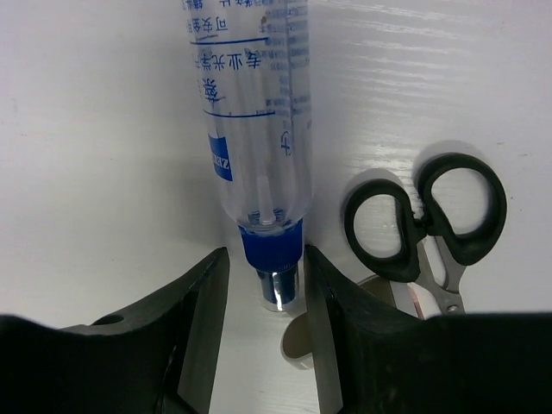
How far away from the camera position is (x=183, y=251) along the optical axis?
0.155 metres

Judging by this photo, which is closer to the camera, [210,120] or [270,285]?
[210,120]

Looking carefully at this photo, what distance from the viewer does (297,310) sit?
0.172 metres

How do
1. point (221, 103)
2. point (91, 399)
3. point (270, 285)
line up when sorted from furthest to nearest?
point (270, 285), point (221, 103), point (91, 399)

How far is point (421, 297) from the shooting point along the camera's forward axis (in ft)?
0.516

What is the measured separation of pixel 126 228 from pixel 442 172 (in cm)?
13.1

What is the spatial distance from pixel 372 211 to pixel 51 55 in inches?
5.00

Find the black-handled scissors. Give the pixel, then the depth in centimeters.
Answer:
(427, 216), 13.3 centimeters

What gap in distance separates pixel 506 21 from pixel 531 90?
0.024 m

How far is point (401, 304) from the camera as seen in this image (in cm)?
14.2

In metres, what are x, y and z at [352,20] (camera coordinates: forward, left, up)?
(0.100, -0.022, 0.056)

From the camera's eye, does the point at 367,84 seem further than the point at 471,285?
No

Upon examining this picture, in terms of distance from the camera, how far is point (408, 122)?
0.116 metres

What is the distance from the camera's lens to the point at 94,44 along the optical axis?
0.109 metres

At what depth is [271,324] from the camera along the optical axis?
17.9 cm

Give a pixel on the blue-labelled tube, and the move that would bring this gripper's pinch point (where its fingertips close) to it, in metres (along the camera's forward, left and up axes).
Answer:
[259,129], offset (-0.053, 0.000, 0.042)

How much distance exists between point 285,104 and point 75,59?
0.075 meters

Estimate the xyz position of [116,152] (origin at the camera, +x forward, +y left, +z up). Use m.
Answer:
(0.130, 0.062, 0.022)

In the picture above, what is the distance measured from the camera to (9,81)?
11.8 cm
